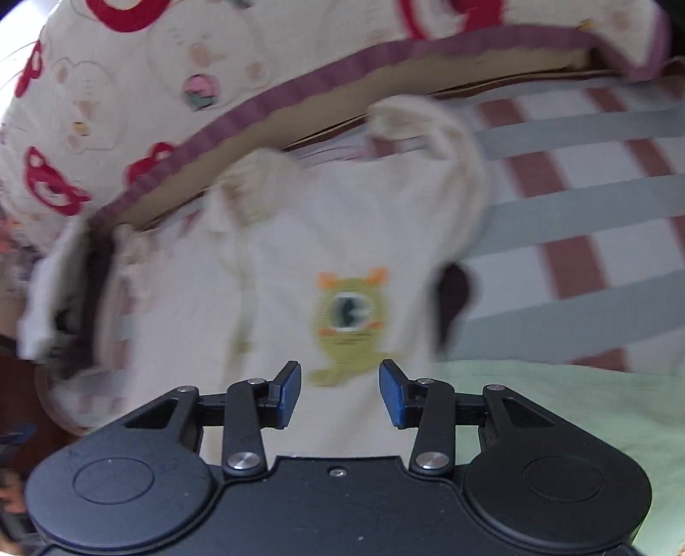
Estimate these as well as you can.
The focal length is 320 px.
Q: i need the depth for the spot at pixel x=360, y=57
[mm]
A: The depth is 368 millimeters.
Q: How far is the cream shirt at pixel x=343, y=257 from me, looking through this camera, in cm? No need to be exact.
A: Close to 39 centimeters.
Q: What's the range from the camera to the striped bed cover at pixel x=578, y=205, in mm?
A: Somewhere near 288 millimeters.
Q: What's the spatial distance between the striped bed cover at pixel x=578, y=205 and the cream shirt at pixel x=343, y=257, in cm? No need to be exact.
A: Somewhere around 30 centimeters.
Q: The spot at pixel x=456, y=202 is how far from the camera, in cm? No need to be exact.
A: Roughly 34 centimeters.
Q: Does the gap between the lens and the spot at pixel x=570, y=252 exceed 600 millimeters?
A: No.
